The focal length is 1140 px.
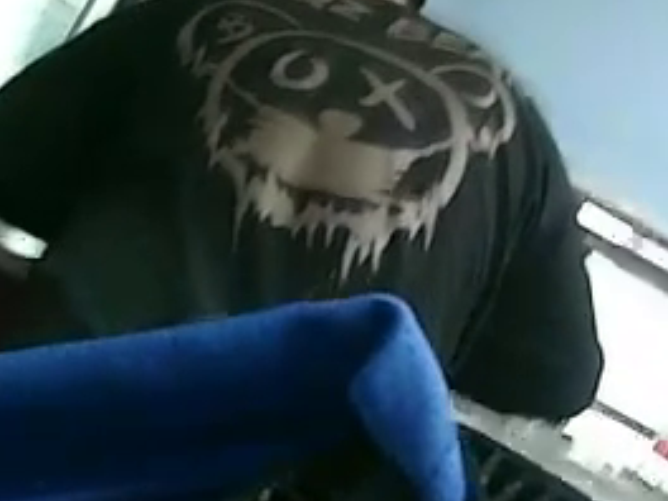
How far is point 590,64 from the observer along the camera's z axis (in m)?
2.178

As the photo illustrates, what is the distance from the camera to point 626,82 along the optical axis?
2.177 m

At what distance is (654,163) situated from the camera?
2.167 m

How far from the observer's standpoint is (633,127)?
217.1 cm

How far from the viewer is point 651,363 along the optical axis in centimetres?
215.3

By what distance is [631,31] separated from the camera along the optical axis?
2.184 metres

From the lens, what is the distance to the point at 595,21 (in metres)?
2.184

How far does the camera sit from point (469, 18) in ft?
7.156
